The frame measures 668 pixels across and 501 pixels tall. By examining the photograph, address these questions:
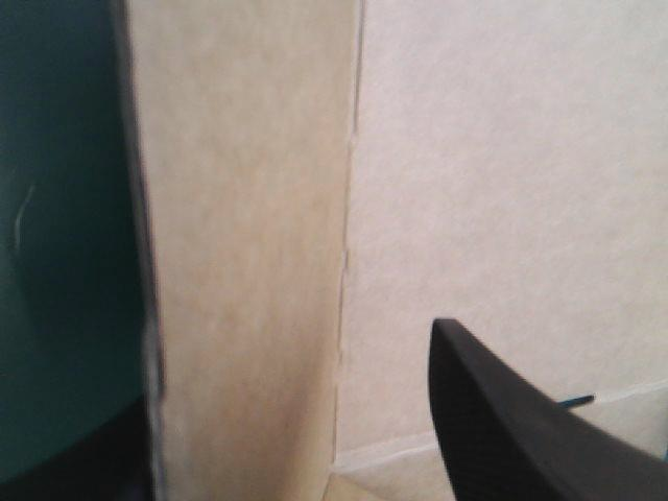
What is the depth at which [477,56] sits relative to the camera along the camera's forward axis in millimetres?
162

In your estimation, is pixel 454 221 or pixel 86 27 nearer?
pixel 86 27

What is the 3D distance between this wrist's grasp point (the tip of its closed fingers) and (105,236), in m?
0.07

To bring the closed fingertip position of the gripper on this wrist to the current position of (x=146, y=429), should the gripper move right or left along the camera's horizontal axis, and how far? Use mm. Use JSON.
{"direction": "left", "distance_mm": 28}

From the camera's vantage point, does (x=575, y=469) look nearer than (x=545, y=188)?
Yes

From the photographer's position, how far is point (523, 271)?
0.20 meters

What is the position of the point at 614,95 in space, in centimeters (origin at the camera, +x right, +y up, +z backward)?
(10.1, 4.6, -18.5)

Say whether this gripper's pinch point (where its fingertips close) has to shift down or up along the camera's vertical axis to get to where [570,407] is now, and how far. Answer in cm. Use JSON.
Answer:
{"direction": "down", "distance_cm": 4.8}

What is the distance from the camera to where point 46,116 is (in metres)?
0.13

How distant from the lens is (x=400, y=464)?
0.20m

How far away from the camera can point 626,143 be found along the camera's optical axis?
19.4 cm

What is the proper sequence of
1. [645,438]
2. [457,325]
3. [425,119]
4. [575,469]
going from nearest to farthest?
[575,469]
[457,325]
[425,119]
[645,438]

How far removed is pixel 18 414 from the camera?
0.14m

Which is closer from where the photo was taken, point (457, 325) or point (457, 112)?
point (457, 325)

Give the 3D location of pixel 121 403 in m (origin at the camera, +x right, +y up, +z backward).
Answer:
(-0.062, -0.053, -0.155)

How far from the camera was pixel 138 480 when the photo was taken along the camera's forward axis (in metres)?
0.06

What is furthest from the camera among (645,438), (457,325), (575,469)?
(645,438)

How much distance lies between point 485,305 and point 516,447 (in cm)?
12.8

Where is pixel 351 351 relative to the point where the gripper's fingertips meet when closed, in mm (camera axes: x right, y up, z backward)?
(6, -12, -58)

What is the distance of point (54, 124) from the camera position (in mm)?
128

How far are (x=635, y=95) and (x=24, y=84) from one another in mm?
194

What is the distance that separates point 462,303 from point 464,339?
0.290 feet

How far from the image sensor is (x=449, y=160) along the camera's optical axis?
0.17 m

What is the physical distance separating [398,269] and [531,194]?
57 mm

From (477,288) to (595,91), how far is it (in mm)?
80

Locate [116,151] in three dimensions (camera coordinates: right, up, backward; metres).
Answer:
(-0.055, 0.019, -0.134)

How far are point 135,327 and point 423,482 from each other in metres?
0.13
